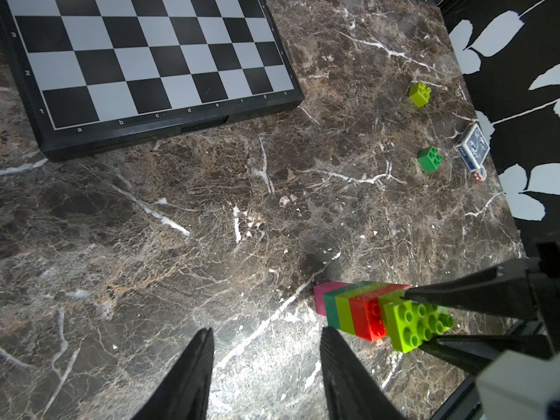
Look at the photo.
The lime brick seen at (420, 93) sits 47 centimeters from the camera.
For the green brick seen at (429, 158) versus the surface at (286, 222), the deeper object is the green brick seen at (429, 158).
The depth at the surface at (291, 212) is 30 centimeters.
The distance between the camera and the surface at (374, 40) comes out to 47 centimeters.
